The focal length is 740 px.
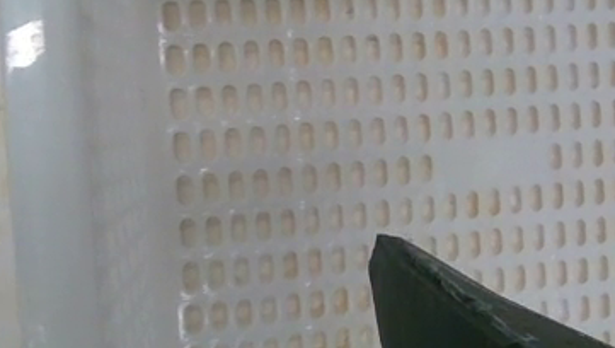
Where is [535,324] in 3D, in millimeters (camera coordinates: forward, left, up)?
(106, -30, -20)

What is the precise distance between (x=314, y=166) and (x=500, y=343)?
19.2cm

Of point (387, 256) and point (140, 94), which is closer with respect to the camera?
point (387, 256)

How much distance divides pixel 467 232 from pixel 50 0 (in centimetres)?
20.4

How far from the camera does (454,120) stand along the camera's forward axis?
30.4 cm

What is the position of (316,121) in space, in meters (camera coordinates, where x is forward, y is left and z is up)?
(0.285, -0.002, 0.020)

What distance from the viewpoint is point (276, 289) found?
284 mm

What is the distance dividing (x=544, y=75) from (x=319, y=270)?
4.87 inches

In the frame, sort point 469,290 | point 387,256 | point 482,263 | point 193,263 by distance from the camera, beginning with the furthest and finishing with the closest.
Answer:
point 482,263, point 193,263, point 387,256, point 469,290

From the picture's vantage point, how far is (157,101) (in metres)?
0.265

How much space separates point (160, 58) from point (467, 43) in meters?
0.125

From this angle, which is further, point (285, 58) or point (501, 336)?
point (285, 58)

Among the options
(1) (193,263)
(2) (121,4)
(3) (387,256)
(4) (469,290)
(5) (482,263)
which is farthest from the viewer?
(5) (482,263)

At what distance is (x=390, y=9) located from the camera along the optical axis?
0.973 feet

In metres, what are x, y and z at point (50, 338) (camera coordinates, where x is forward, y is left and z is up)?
(0.159, 0.057, -0.037)

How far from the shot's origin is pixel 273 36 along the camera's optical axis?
0.914 ft

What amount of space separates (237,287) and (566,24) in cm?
17.4

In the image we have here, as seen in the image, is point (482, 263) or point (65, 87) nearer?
point (65, 87)

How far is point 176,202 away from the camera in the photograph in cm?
27.0

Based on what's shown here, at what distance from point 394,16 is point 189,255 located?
0.403ft

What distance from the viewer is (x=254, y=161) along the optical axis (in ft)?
0.913

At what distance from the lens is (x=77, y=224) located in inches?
6.32

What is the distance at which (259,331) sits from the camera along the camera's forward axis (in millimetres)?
283
